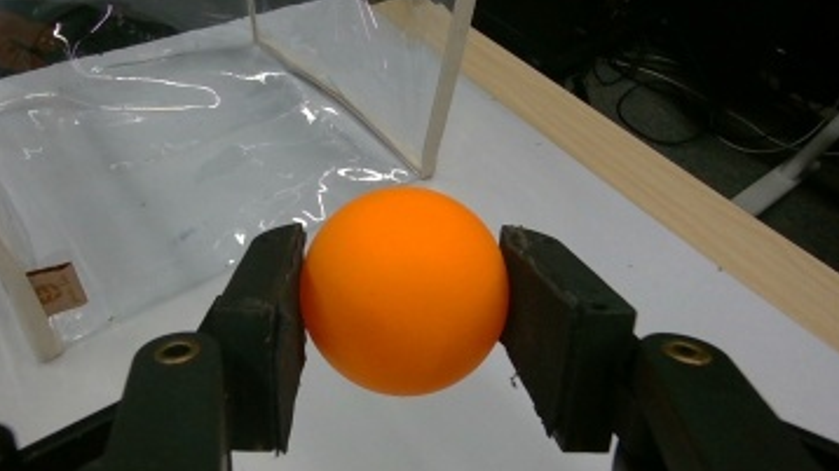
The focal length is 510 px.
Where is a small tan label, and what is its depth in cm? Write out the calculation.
Location: (55, 280)
Edges: (37, 296), (76, 279)
Size in pixels = sqrt((76 - 37)^2 + (296 - 279)^2) = 43 px
Actual size ≈ 1.7 cm
Distance from the camera = focal length * actual size / size in pixels = 510 * 1.7 / 43 = 20.2 cm
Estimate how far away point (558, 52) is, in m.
1.517
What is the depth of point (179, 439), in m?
0.053
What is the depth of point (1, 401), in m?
0.229
